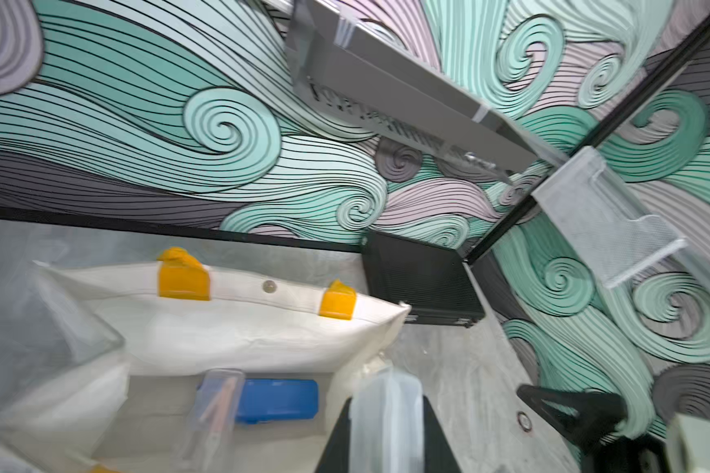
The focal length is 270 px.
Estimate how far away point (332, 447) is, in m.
0.07
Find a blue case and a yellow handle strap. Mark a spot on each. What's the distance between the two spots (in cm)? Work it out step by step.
Blue case: at (273, 400), depth ~ 37.6 cm
Yellow handle strap: at (183, 278), depth ~ 24.2 cm
Gap across the image ~ 17.2 cm
Depth gap = 37.6 - 24.2 = 13.4 cm
Straight-line distance = sqrt(gap across the image**2 + depth gap**2) = sqrt(17.2**2 + 13.4**2) = 21.8 cm
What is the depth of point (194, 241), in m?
0.49
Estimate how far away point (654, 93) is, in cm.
59.7
